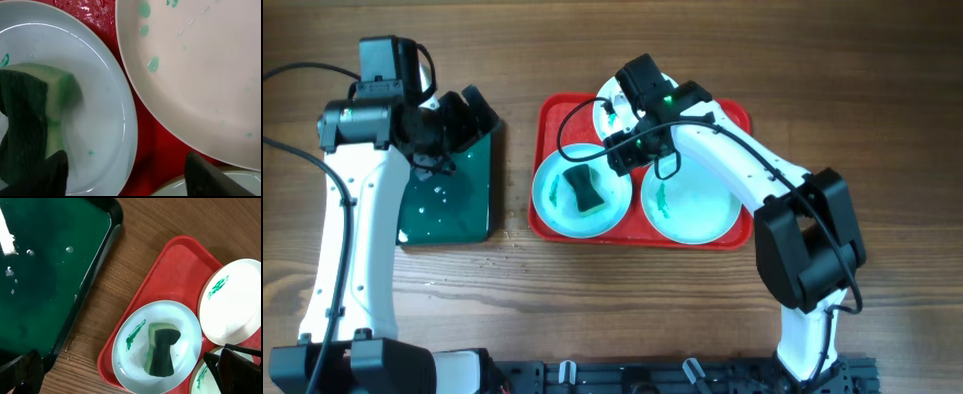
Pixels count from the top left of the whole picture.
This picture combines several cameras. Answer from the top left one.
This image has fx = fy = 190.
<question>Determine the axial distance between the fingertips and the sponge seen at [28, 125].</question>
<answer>4.5 cm.</answer>
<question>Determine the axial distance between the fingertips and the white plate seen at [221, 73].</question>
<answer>5.3 cm.</answer>
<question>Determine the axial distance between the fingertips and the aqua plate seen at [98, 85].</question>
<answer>6.8 cm.</answer>
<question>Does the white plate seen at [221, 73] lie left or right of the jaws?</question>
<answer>Right.</answer>
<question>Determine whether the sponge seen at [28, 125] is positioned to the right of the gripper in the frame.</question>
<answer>Nope.</answer>
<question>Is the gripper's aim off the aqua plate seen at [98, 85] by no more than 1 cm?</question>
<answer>Nope.</answer>
